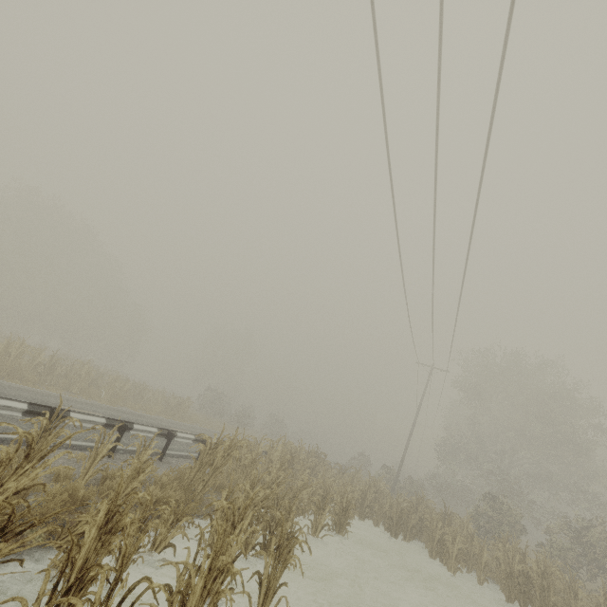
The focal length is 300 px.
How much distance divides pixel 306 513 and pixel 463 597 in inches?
223

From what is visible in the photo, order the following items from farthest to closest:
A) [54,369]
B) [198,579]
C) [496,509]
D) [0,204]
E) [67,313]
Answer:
[67,313] → [0,204] → [496,509] → [54,369] → [198,579]

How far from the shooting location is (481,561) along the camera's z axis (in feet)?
36.5

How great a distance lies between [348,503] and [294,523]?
13.2ft

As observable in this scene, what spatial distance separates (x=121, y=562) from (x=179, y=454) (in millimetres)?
9535

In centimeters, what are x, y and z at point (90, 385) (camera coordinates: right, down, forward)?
(-1253, 483, 1786)

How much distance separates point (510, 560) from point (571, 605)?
1782mm

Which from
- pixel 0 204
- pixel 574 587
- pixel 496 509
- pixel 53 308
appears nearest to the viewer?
pixel 574 587

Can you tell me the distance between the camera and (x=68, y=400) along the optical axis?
1280 cm

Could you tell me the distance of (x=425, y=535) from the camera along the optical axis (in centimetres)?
1371

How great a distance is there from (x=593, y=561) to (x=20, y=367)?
28.7 m

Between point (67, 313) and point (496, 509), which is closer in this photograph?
point (496, 509)

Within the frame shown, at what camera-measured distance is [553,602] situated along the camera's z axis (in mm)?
10281

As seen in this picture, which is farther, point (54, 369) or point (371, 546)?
point (54, 369)

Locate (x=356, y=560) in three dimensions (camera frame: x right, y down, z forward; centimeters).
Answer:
(181, 882, 1044)

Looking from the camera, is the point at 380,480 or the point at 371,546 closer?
the point at 371,546

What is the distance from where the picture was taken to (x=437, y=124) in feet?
26.6

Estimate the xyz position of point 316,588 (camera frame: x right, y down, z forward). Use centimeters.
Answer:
(31, 699, 744)

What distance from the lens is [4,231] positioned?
106 feet
